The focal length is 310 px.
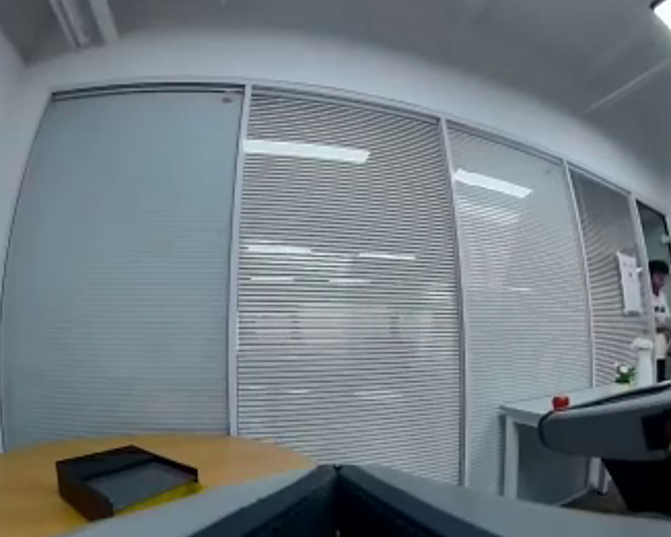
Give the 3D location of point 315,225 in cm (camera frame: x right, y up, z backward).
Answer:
(-9.1, 20.4, -146.1)

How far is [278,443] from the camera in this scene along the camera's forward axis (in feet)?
3.81

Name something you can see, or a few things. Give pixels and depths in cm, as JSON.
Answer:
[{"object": "shallow black container", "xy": [116, 480], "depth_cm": 46.2}]

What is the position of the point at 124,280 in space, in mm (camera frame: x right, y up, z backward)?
(-902, -29, -1193)

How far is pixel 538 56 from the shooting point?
2354 mm

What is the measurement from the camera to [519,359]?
5.119ft

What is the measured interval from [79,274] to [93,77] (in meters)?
1.16

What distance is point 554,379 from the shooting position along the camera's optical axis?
1595 millimetres

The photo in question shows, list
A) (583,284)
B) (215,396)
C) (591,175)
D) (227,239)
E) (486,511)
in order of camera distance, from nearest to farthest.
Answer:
(486,511) < (215,396) < (227,239) < (583,284) < (591,175)

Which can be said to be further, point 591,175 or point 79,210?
point 591,175

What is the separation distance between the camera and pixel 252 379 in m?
1.21

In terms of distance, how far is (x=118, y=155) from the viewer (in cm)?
133.0

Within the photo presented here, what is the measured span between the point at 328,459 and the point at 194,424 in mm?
593

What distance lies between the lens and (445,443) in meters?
1.33

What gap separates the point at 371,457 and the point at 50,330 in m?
1.55

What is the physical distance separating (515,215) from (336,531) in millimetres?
2125

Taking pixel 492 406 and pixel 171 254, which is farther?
pixel 492 406

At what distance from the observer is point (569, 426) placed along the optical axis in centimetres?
14.0
